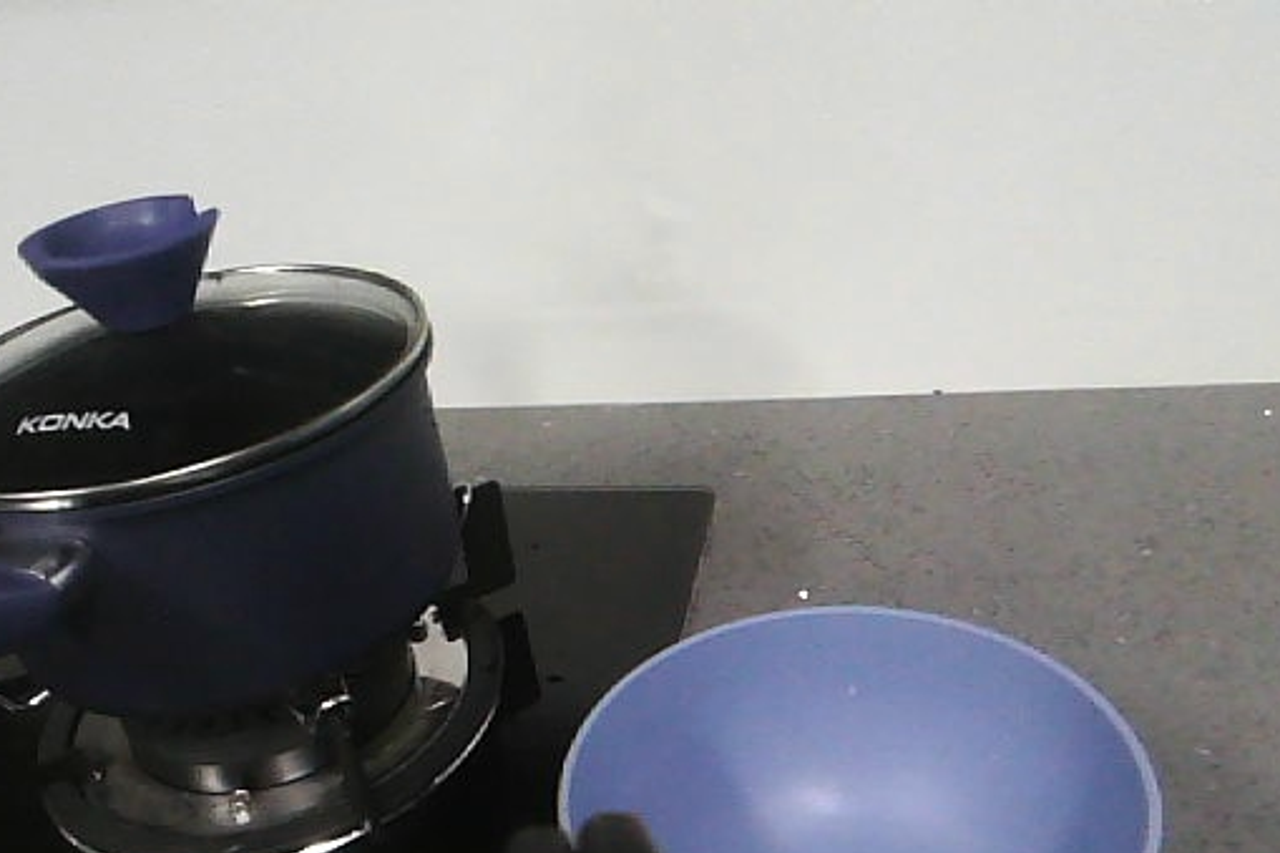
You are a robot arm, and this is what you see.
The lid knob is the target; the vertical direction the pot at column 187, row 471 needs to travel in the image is up.
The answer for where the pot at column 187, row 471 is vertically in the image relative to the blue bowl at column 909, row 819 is up.
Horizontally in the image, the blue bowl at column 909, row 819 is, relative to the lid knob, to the right.
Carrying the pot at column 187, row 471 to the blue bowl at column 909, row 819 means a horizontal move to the right in the frame.
